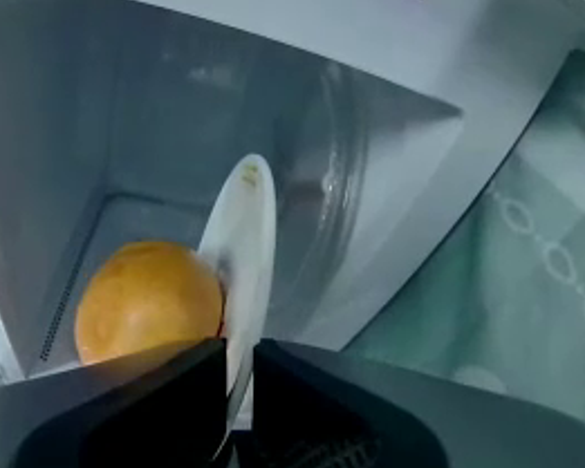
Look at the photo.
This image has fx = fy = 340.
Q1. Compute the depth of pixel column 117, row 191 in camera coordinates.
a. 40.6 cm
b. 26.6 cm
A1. a. 40.6 cm

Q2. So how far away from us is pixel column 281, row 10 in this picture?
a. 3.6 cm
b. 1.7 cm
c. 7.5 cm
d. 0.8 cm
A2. c. 7.5 cm

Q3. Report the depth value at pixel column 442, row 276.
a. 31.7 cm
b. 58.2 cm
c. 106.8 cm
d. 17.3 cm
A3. d. 17.3 cm

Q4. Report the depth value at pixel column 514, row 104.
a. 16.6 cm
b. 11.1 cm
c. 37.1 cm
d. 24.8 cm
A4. b. 11.1 cm

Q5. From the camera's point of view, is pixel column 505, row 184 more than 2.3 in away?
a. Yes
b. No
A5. a. Yes

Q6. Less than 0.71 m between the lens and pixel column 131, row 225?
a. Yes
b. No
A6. a. Yes

